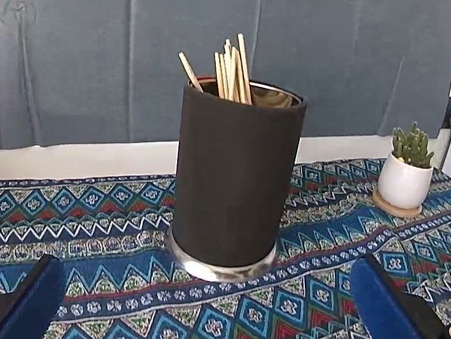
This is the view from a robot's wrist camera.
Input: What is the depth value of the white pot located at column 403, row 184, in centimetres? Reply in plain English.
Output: The camera sees the white pot located at column 403, row 184 at a depth of 43.4 cm.
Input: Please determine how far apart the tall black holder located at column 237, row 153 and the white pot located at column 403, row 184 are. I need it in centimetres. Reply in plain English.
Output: The distance separating the tall black holder located at column 237, row 153 and the white pot located at column 403, row 184 is roughly 30.1 cm.
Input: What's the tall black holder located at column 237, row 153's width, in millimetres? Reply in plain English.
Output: In reality, the tall black holder located at column 237, row 153 is 100 mm wide.
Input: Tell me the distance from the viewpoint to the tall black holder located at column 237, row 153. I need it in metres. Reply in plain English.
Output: The range from the camera to the tall black holder located at column 237, row 153 is 0.270 m.
